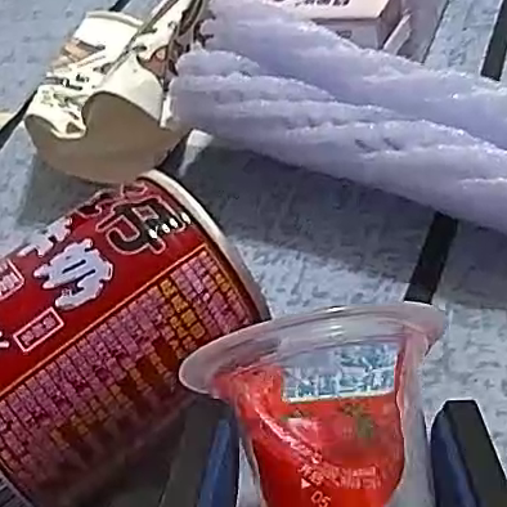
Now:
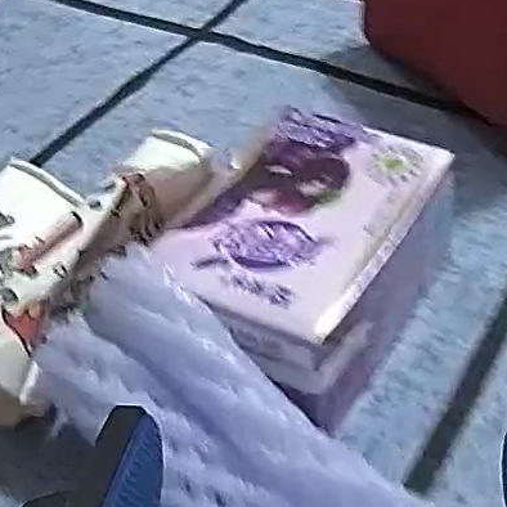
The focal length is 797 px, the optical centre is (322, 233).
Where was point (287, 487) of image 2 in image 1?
[384, 99]
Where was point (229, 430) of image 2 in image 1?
[331, 75]
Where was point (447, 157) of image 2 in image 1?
out of view
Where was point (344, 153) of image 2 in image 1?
out of view
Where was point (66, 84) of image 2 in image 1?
out of view
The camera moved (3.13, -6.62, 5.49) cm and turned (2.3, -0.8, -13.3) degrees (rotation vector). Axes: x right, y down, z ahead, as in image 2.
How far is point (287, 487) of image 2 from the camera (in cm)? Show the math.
Same point in image 1: (384, 99)
Lens distortion: too large to triangulate
Depth by eye ~ 13.9 cm
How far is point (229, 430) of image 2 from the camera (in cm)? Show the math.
Same point in image 1: (331, 75)
Lens distortion: too large to triangulate
Depth by eye ~ 14.6 cm
